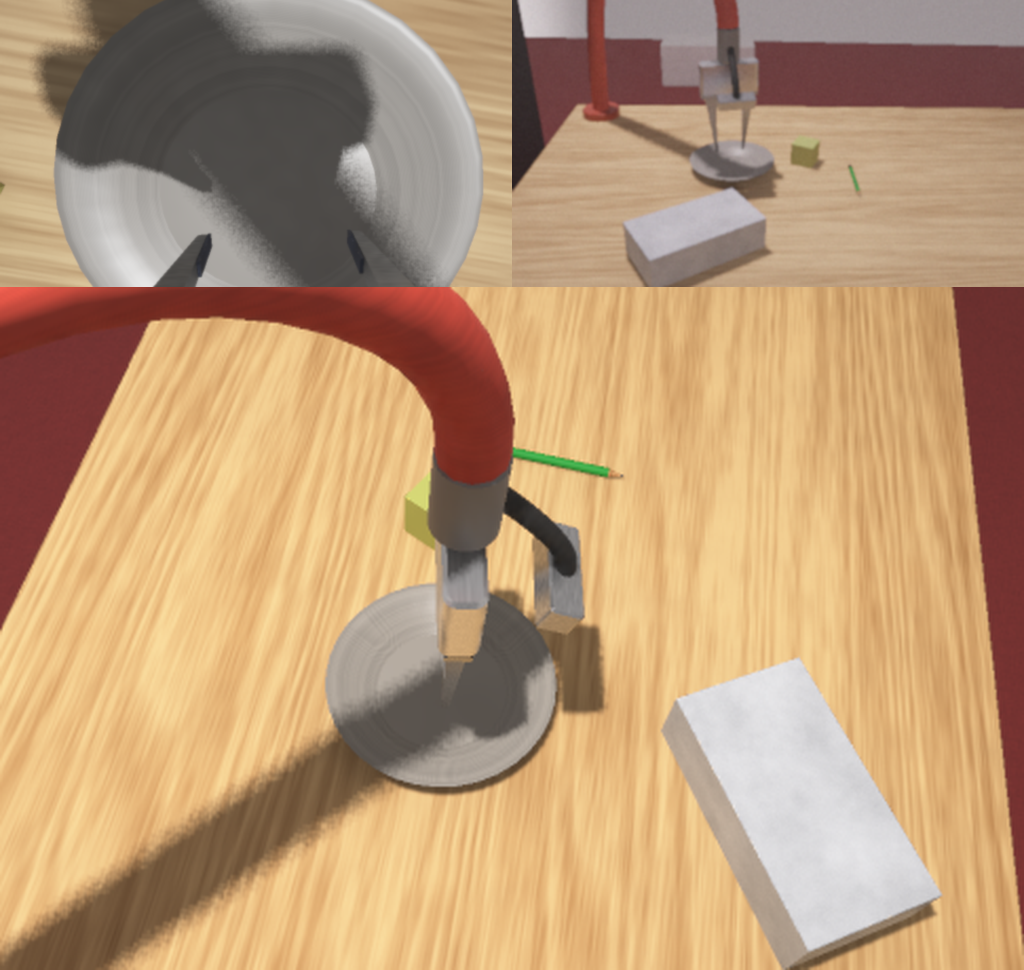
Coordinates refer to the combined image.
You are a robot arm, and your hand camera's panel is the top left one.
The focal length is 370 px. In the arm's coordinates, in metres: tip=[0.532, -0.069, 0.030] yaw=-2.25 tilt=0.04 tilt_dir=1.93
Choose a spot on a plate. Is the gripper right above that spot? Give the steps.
Plate: pixel (268, 170)
Spot straight below the gripper: (280, 199)
Gap right in the image ≈ -0.005 m
Gap up in the image ≈ 0.014 m
Image right, in the arm's axes = (cos(yaw), sin(yaw)) = (cos(-2.25), sin(-2.25)) = (-0.628, -0.778)
Image up, in the arm's axes = (-sin(yaw), cos(yaw)) = (0.778, -0.628)
Move = gap right * image right + gap up * image up = -0.005 * (-0.628, -0.778) + 0.014 * (0.778, -0.628) = (0.014, -0.005) m
New position = tip + move = (0.532, -0.069) + (0.014, -0.005) = (0.546, -0.074) m
Length of the move = sqrt(0.014^2 + (-0.005)^2) = 0.015 m
Lined up (within 0.02 m)? 0.015 < 0.02, so yes
